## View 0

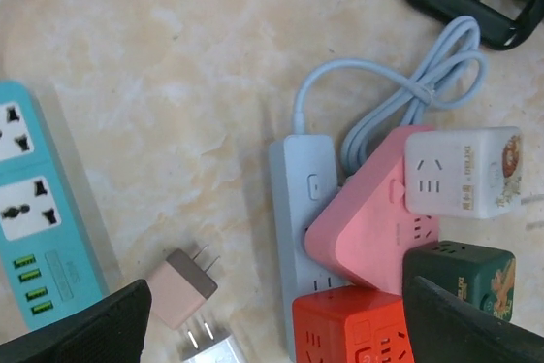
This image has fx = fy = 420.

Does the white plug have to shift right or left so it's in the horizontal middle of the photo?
Left

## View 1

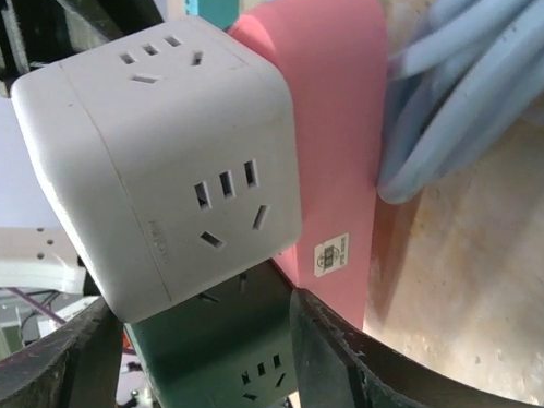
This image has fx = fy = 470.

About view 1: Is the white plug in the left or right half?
Left

